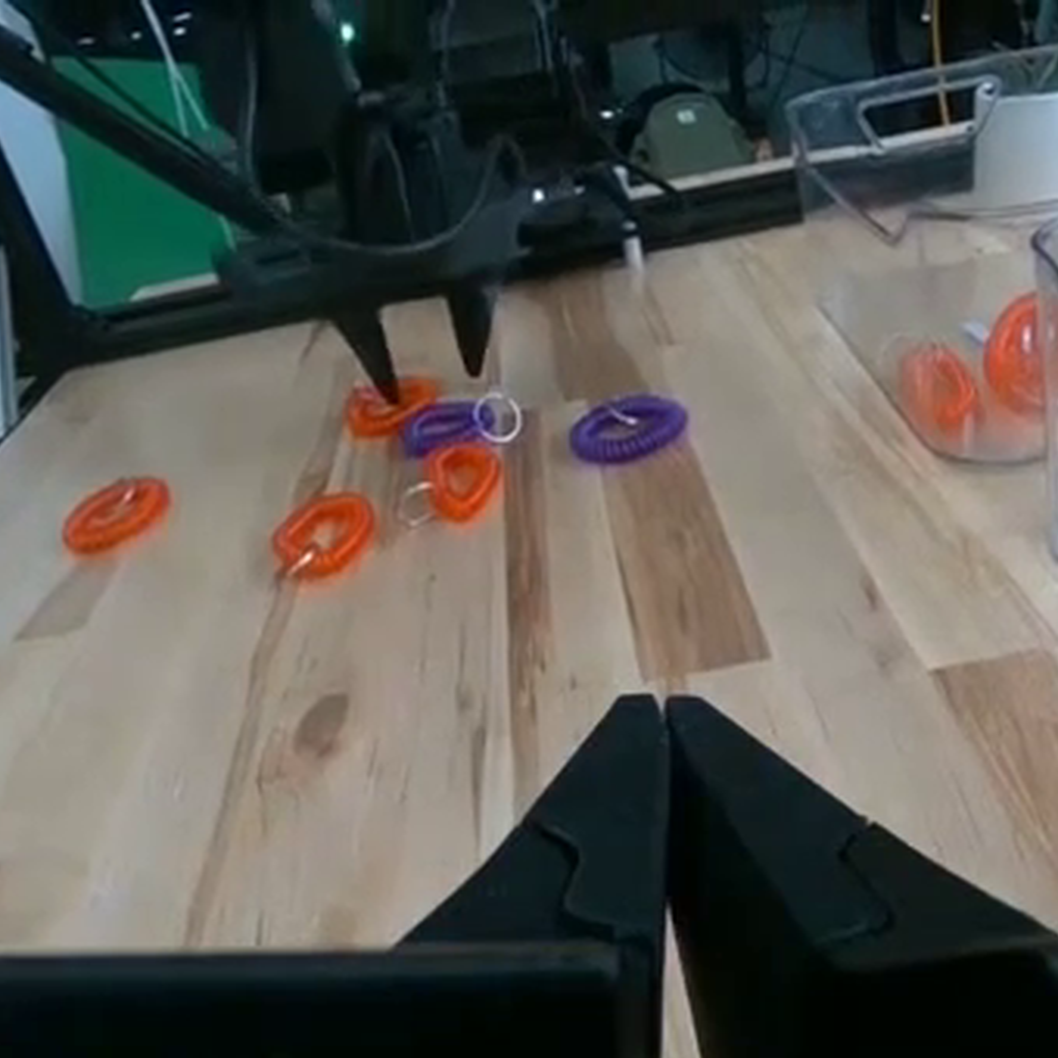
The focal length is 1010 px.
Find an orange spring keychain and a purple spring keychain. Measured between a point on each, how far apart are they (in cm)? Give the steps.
Orange spring keychain: at (378, 418), depth ≈ 56.4 cm
Purple spring keychain: at (633, 424), depth ≈ 49.6 cm
Offset across the image ≈ 13.9 cm
Depth offset = 56.4 - 49.6 = 6.8 cm
Total distance = √(offset across the image² + depth offset²) = √(13.9² + 6.8²) = 15.5 cm
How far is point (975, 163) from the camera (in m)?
0.643
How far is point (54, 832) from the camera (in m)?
0.330
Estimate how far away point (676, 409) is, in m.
0.497
